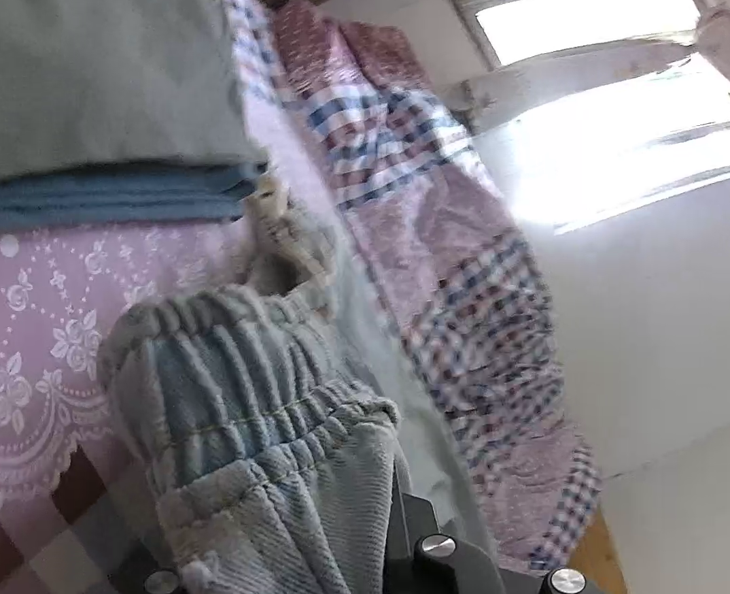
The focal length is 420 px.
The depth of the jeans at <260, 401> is 8 cm.
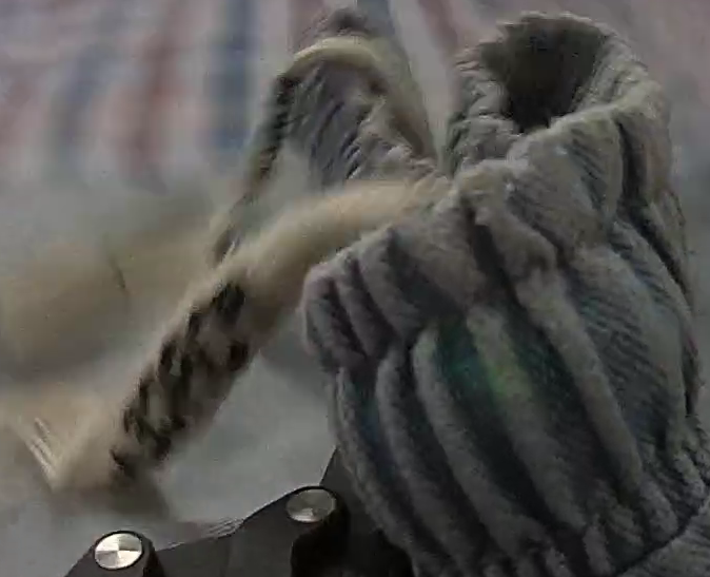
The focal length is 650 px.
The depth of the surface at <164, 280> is 24 cm.
